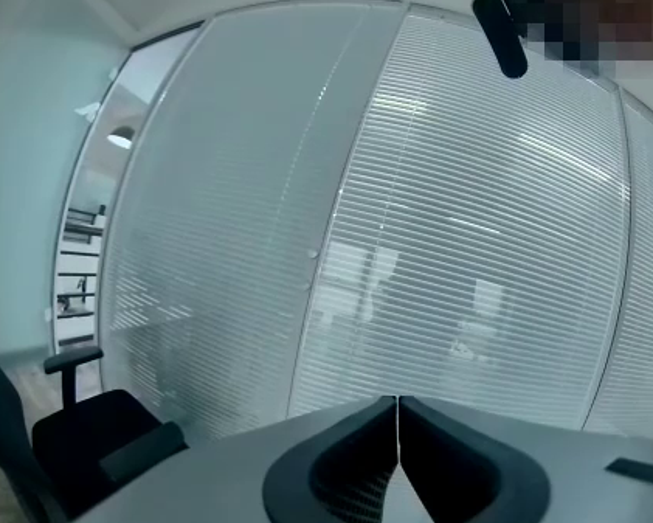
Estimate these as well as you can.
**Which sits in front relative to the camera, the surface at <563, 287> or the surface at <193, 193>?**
Of the surface at <563, 287> and the surface at <193, 193>, the lower depth value goes to the surface at <563, 287>.

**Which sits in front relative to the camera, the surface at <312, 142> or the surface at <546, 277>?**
Of the surface at <312, 142> and the surface at <546, 277>, the lower depth value goes to the surface at <546, 277>.

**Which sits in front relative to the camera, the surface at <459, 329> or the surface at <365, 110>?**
Of the surface at <459, 329> and the surface at <365, 110>, the lower depth value goes to the surface at <459, 329>.

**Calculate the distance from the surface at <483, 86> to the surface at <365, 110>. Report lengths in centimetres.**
Taking depth into account, the surface at <483, 86> and the surface at <365, 110> are 44.4 cm apart.

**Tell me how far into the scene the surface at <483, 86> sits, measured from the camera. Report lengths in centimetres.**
In this image, the depth of the surface at <483, 86> is roughly 61.4 cm.

